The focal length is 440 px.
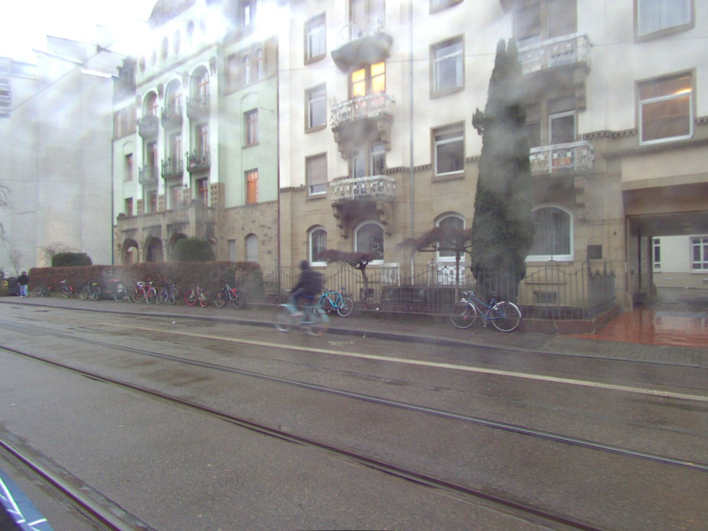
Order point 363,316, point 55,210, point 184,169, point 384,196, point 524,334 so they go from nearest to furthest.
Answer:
point 524,334, point 363,316, point 384,196, point 184,169, point 55,210

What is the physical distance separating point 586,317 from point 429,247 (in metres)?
4.89

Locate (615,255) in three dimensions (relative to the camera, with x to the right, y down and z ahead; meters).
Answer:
(8.51, -0.32, 14.40)

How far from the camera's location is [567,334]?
1005cm

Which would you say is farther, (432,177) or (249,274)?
(249,274)

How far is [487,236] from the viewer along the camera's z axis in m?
11.4

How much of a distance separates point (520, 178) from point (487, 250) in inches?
76.1

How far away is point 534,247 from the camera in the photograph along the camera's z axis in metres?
11.4

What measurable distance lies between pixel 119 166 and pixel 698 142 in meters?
37.3

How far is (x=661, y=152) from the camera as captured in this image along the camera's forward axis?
44.9 ft

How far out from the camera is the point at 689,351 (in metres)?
8.13

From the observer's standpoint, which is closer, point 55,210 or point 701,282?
point 701,282

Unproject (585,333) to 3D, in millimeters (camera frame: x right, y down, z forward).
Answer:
(5258, 1495, 10060)

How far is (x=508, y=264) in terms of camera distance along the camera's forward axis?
1122 centimetres

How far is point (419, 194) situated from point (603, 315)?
9.70 meters

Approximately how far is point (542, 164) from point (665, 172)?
361 cm

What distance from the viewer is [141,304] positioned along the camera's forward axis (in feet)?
69.7

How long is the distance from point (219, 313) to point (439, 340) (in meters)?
9.23

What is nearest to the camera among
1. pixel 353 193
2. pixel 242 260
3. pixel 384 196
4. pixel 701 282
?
pixel 384 196

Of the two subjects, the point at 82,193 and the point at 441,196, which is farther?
the point at 82,193

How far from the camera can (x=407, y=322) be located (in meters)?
12.3

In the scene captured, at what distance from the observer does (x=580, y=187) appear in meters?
14.2

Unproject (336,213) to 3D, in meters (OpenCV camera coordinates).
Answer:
(-0.79, -2.33, 20.36)
